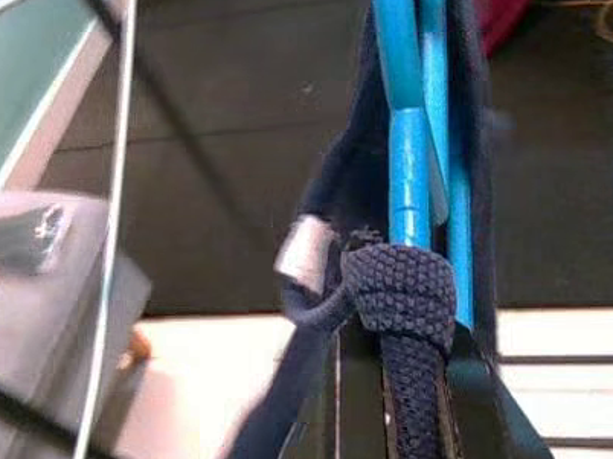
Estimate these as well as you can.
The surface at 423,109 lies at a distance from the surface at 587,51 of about one hundred six centimetres.
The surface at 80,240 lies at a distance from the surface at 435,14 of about seventy-one centimetres.
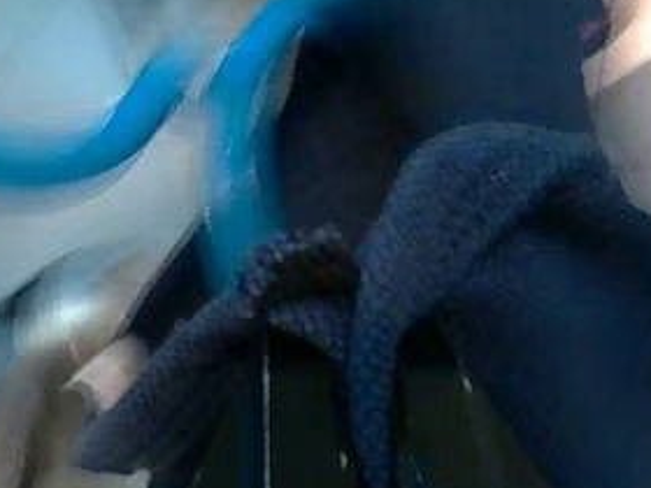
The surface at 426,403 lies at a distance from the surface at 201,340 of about two centimetres.
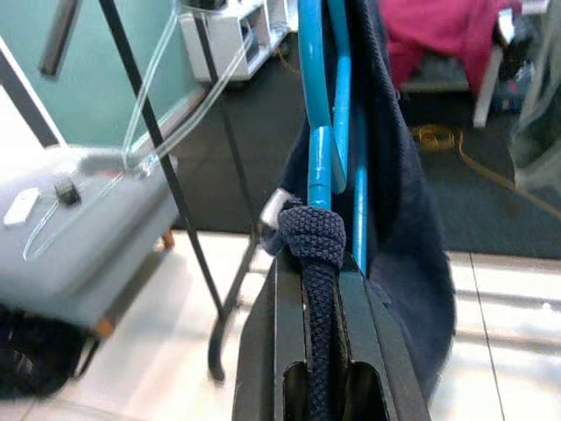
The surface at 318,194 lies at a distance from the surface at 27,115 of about one hundred thirty-two centimetres.
